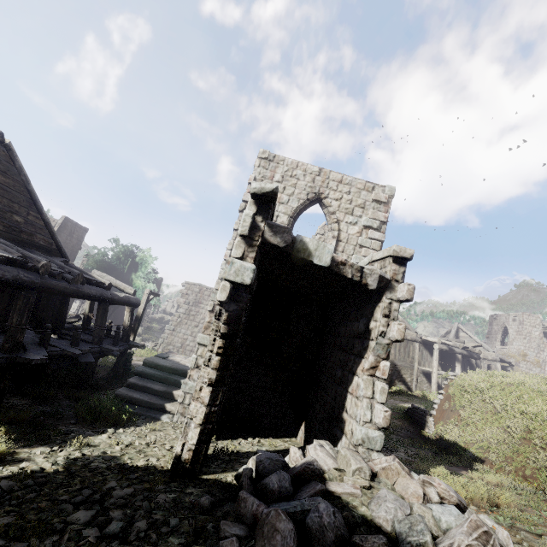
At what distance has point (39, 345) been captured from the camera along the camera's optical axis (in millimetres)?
8805

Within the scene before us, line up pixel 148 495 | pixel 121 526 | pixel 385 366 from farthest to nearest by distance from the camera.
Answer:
1. pixel 385 366
2. pixel 148 495
3. pixel 121 526

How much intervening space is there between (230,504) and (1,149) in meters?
11.7

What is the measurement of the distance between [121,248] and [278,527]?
33.9 meters

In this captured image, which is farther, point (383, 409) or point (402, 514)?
point (383, 409)

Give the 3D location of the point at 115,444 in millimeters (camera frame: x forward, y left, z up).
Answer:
(6074, 3502, -3806)

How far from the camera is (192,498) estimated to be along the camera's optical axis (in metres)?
4.15

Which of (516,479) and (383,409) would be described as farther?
(516,479)

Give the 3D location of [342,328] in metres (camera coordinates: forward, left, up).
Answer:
(8.00, -2.01, -1.61)

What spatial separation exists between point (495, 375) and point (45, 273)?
17016mm

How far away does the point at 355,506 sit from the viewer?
352 centimetres

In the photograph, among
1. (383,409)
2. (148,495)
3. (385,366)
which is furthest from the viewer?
(385,366)

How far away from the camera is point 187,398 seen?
967cm

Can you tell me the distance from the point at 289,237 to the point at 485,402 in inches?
440

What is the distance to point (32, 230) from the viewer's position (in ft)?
33.8

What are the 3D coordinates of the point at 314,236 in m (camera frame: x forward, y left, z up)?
(17.23, -2.61, 2.34)

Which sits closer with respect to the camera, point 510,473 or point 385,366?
point 385,366

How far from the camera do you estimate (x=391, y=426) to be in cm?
1309

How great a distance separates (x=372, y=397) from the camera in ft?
18.4

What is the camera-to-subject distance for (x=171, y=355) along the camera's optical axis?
14102mm

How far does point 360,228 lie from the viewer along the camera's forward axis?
11266 millimetres

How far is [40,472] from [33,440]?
1451 mm

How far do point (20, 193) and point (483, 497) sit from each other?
1519 cm
